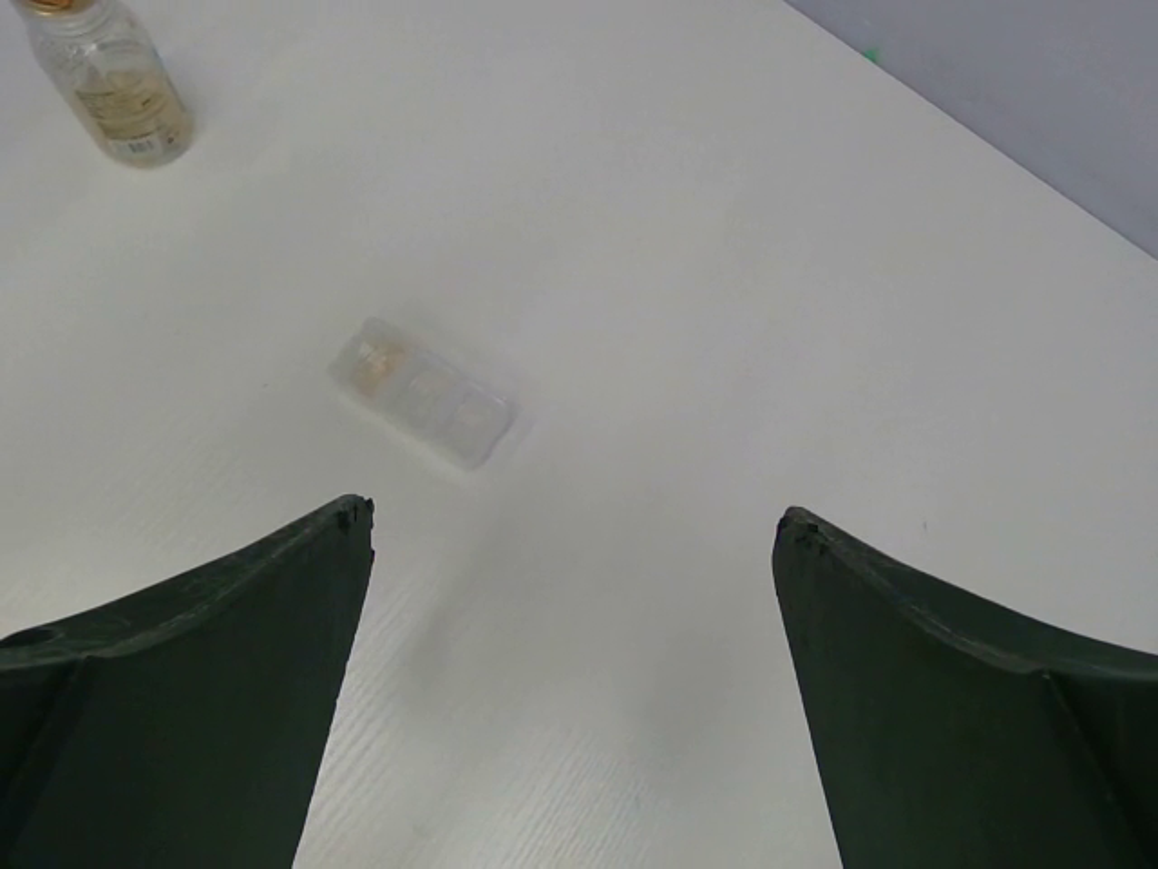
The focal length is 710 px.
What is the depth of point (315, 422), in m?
0.359
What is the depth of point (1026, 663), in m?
0.067
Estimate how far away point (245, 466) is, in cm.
34.7
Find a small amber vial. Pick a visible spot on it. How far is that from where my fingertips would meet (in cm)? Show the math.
Where the fingertips would meet: pixel (568, 519), depth ≈ 14.9 cm
Small amber vial: pixel (91, 44), depth ≈ 31.5 cm
Ahead = object depth - fingertip depth = 31.5 - 14.9 = 16.6 cm
Right of the fingertips ≈ -21.8 cm
Down from the fingertips ≈ -19.3 cm
Total distance = sqrt(ahead^2 + right^2 + down^2) = sqrt(16.6^2 + (-21.8)^2 + (-19.3)^2) = 33.5 cm
